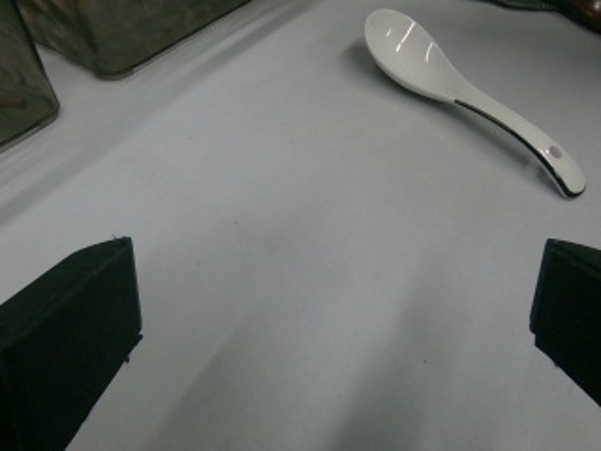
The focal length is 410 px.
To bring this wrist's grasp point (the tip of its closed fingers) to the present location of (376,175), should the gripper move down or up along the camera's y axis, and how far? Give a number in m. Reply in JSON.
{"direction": "up", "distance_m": 0.029}

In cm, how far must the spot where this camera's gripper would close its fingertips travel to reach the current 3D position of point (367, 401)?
4.6

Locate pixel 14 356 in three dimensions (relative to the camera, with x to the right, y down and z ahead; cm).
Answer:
(-3.7, 1.7, 5.2)

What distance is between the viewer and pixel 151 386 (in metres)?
0.12

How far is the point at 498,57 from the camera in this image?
0.814 ft

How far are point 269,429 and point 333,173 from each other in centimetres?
10.3

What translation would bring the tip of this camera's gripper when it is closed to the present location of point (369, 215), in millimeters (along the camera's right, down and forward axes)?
(18, -12, 49)

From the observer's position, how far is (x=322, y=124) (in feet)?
0.63

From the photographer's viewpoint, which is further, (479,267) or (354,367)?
(479,267)

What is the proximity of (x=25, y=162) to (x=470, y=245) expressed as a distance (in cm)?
17.9

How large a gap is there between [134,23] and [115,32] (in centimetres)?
1.0

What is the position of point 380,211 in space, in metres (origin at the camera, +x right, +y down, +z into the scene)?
(0.032, -0.006, 0.164)

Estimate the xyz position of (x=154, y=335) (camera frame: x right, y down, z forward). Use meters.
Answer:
(-0.045, 0.034, 0.125)

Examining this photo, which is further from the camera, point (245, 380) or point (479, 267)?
point (479, 267)

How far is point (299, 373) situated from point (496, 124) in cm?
14.6

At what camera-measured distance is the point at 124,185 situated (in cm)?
15.9

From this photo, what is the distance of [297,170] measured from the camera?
17.4cm

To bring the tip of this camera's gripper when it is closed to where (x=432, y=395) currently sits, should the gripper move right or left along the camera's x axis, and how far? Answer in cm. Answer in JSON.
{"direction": "right", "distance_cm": 3.1}

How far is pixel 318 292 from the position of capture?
140mm

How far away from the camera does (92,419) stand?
0.359 feet

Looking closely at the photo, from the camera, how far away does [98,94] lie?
18.9cm

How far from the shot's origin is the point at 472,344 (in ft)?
0.44

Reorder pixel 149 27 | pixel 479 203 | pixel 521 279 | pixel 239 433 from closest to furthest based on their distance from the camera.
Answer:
pixel 239 433, pixel 521 279, pixel 479 203, pixel 149 27

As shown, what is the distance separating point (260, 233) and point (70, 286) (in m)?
0.09

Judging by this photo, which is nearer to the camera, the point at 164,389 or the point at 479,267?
the point at 164,389

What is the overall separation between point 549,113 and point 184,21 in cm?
20.0

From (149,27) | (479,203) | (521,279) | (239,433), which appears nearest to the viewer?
(239,433)
